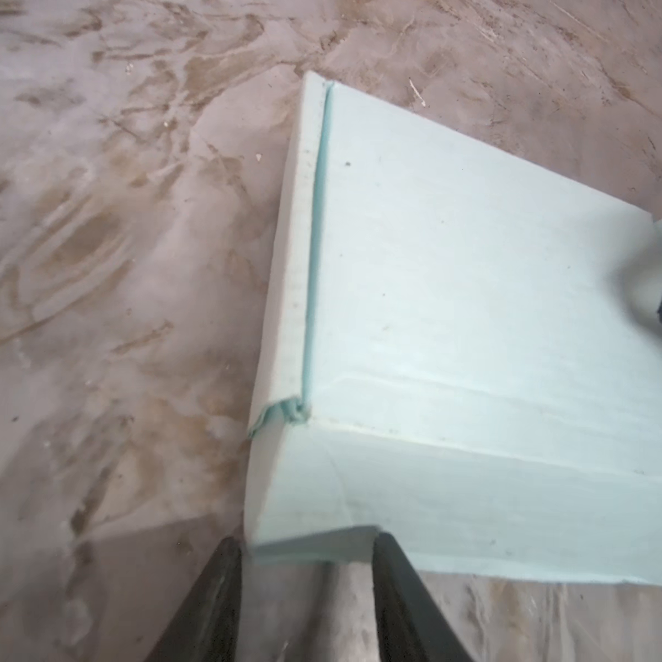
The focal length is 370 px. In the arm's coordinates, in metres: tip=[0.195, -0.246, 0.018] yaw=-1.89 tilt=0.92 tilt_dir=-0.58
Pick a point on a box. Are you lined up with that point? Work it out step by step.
Box: at (484, 407)
Going straight down, the gripper lands at: (300, 563)
Error right in the picture ≈ 0.039 m
Error up in the picture ≈ 0.033 m
Picture right, in the arm's axes = (cos(yaw), sin(yaw)) = (cos(-1.89), sin(-1.89)) = (-0.314, -0.949)
Picture up, in the arm's axes = (-sin(yaw), cos(yaw)) = (0.949, -0.314)
Move = error right * picture right + error up * picture up = 0.039 * (-0.314, -0.949) + 0.033 * (0.949, -0.314) = (0.019, -0.047) m
New position = tip + move = (0.195, -0.246) + (0.019, -0.047) = (0.214, -0.293) m
Distance to move = sqrt(0.019^2 + (-0.047)^2) = 0.051 m
Lined up (within 0.02 m)? 0.051 >= 0.02, so no
